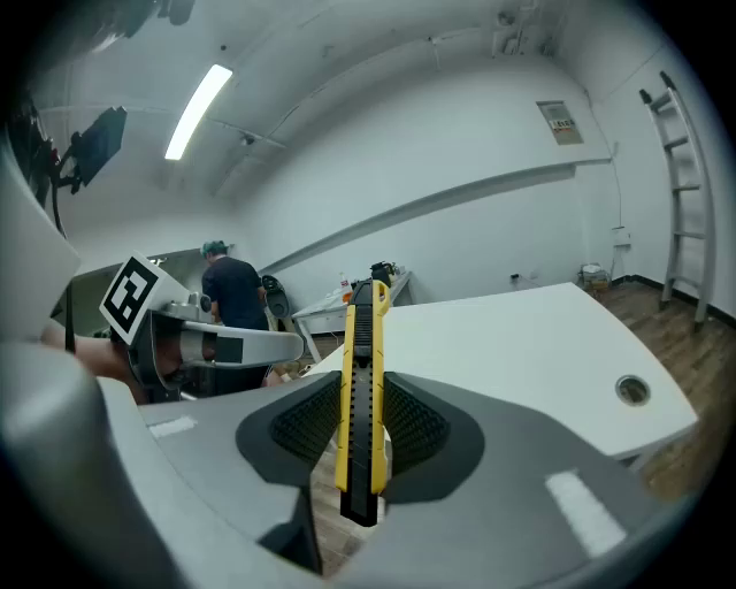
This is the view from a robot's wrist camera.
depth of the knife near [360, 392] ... 0.10 metres
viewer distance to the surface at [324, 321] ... 2.72 metres
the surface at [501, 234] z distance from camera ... 1.44 metres
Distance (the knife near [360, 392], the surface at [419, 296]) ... 2.00 metres
